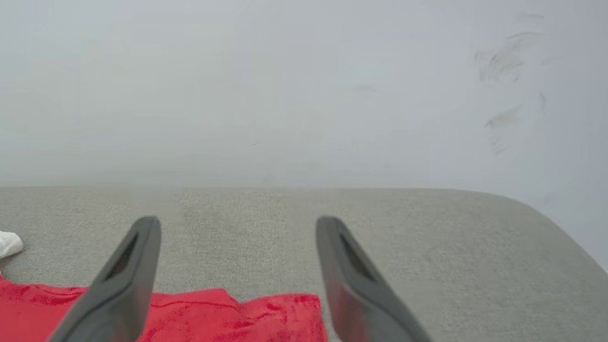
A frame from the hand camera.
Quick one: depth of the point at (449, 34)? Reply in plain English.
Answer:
The z-distance from the camera to the point at (449, 34) is 594 mm.
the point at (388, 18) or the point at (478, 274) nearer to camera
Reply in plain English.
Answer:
Of the point at (388, 18) and the point at (478, 274), nearest the camera position is the point at (478, 274).
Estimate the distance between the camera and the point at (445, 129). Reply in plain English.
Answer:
Relative to the camera, the point at (445, 129) sits at a depth of 659 mm.
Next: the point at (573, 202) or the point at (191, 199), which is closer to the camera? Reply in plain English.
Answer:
Between the point at (573, 202) and the point at (191, 199), the one that comes first in depth is the point at (191, 199).
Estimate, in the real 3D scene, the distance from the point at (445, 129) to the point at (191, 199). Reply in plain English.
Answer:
The actual distance between the point at (445, 129) and the point at (191, 199) is close to 415 mm.
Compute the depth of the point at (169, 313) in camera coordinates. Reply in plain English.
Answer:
The scene depth at the point at (169, 313) is 275 mm.
